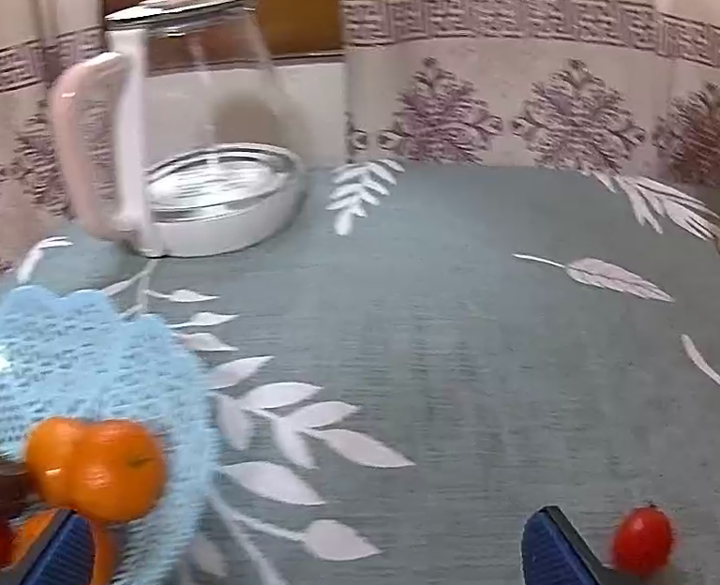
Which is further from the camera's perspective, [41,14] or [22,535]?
[41,14]

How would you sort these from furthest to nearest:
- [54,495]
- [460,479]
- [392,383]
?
[392,383] > [460,479] > [54,495]

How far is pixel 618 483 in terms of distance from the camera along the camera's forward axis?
230mm

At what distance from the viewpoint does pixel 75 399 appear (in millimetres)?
255

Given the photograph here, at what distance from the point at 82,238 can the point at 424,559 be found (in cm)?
39.2

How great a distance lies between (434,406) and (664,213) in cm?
34.5

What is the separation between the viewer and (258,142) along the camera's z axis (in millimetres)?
464

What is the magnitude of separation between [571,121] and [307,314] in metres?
0.403

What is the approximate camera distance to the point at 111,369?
254 millimetres

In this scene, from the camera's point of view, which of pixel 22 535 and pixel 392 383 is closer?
pixel 22 535

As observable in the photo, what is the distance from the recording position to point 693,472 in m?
0.230

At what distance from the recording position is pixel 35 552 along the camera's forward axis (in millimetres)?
81

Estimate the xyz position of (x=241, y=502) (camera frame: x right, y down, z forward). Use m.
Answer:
(-0.049, 0.087, 0.227)

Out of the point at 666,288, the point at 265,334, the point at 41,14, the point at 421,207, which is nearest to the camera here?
the point at 265,334

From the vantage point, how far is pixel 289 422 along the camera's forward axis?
0.266 m

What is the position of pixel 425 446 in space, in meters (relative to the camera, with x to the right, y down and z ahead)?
(0.030, 0.069, 0.253)

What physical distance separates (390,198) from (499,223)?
97mm

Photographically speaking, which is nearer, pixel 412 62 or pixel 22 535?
pixel 22 535

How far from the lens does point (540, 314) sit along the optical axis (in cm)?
33.6

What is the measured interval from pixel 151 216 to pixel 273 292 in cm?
12.0

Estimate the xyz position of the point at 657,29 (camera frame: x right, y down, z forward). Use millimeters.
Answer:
(314, -281, 502)

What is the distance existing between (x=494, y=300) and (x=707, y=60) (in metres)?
0.458

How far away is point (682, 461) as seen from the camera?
236 mm
